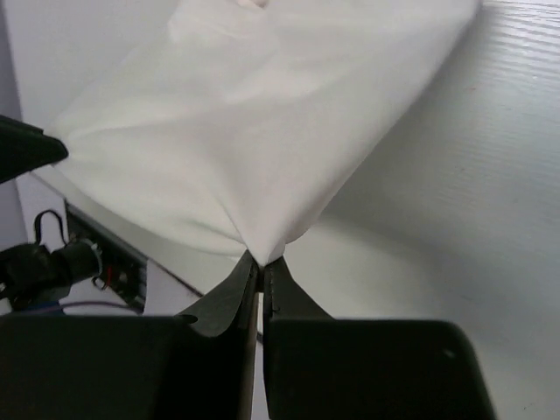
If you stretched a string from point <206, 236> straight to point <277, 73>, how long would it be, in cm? Roughly 12.4 cm in a straight line.
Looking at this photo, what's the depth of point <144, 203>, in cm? 20.4 cm or so.
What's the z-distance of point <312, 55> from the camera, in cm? It's roughly 22.6 cm from the lens.
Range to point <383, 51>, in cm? Its depth is about 21.3 cm.
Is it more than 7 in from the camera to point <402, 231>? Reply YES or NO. YES
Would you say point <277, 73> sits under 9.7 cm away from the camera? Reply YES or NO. NO
